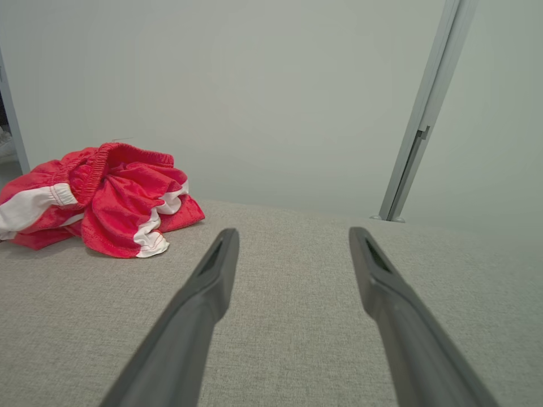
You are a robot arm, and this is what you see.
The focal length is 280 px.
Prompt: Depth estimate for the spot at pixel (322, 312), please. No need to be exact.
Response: About 10 inches

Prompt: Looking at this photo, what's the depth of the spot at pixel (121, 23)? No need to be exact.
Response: About 25 inches

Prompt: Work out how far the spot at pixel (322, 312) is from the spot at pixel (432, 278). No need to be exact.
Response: About 6 inches

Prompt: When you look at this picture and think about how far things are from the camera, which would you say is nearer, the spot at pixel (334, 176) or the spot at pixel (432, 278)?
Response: The spot at pixel (432, 278)

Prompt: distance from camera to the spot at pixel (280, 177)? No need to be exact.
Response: About 30 inches

